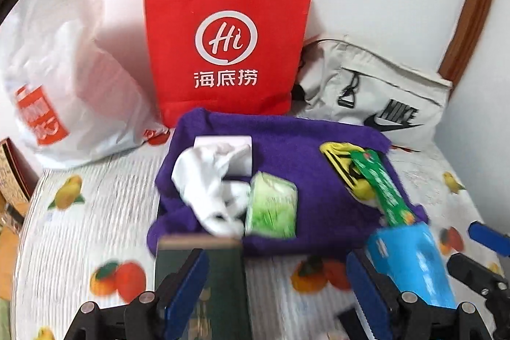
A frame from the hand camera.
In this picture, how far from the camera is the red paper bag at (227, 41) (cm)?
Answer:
25.1 cm
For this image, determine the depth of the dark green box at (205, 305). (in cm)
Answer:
15.1 cm
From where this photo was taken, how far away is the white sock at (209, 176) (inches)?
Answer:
9.1 in
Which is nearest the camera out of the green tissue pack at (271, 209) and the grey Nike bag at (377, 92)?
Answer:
the green tissue pack
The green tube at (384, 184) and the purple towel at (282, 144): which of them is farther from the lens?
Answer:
the purple towel
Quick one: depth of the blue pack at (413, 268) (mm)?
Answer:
199 mm
